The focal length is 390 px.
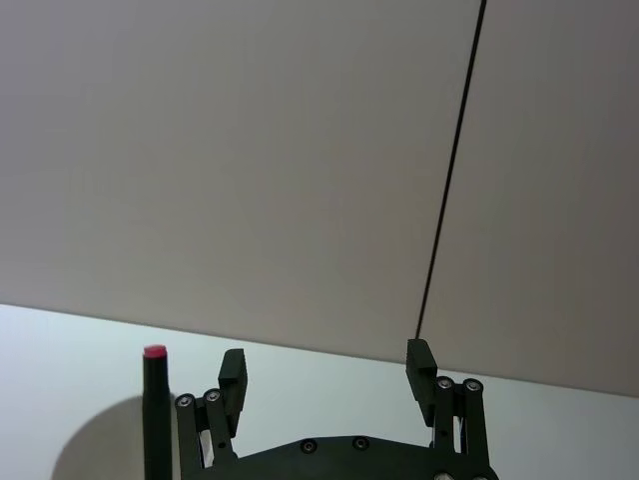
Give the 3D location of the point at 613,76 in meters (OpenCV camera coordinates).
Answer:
(0.272, -0.151, 0.358)

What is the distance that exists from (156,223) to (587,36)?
0.501m

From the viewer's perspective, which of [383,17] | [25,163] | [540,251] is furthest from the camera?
[25,163]

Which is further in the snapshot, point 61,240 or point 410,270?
point 61,240

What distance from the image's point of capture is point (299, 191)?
45.4 cm

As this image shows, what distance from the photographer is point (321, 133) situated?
42.2 cm

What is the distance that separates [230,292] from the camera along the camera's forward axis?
531 millimetres

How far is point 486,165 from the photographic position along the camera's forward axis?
409 millimetres

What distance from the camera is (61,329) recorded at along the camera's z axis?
53.4 centimetres

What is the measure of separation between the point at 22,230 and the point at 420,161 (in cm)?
53.9

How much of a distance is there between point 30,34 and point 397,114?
0.407 metres

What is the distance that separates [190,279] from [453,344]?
0.360 metres

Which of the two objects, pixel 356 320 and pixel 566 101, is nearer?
pixel 566 101

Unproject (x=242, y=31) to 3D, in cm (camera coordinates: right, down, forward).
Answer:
(-7.5, -21.0, 39.3)

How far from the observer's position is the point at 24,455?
0.383 meters

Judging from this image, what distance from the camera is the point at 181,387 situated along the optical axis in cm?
46.4

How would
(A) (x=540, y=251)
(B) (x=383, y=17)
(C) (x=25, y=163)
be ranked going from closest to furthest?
1. (B) (x=383, y=17)
2. (A) (x=540, y=251)
3. (C) (x=25, y=163)

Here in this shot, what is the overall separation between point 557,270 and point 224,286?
40.8 centimetres

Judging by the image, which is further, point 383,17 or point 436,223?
point 436,223

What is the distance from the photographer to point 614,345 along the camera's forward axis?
1.550 ft

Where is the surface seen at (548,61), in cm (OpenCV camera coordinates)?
(21.5, -16.6, 36.1)

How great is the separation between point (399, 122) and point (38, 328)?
54.1cm

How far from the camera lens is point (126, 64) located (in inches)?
16.70
